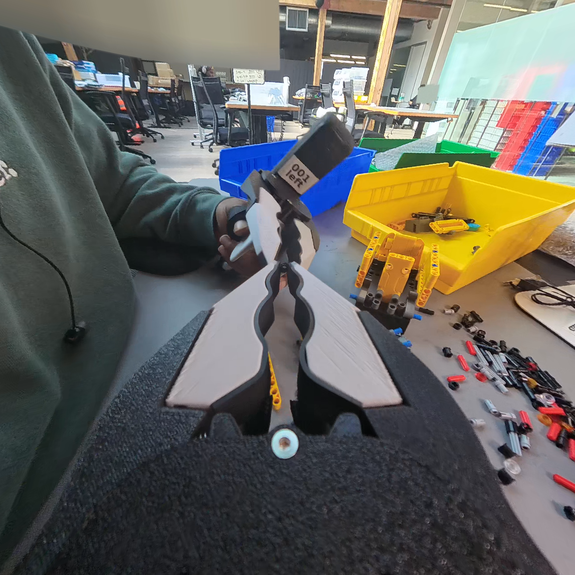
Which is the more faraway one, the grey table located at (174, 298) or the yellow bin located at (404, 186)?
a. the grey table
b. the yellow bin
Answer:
b
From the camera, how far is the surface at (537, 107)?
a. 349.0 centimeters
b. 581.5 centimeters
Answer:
a
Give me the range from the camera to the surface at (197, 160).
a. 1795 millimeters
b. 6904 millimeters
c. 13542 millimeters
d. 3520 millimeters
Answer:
d
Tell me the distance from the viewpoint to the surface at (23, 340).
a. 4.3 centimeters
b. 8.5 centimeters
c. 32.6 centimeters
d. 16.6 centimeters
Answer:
d
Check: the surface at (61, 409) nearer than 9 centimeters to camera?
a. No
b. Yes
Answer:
a
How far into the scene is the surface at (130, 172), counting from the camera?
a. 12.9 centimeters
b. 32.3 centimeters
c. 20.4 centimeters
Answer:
b
